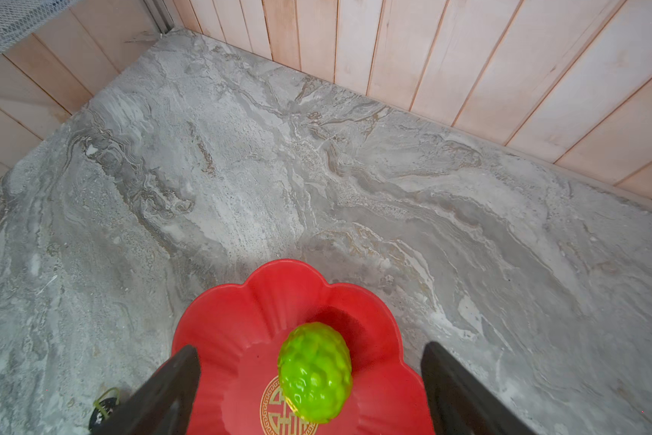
How far up or down in the gripper frame must the TCP shift to be aligned with the bumpy green ball? Round it. -> 11 centimetres down.
How far is the bumpy green ball in front of your fingers, counting only the gripper's forward direction? Round it. -> About 7 centimetres, forward only.
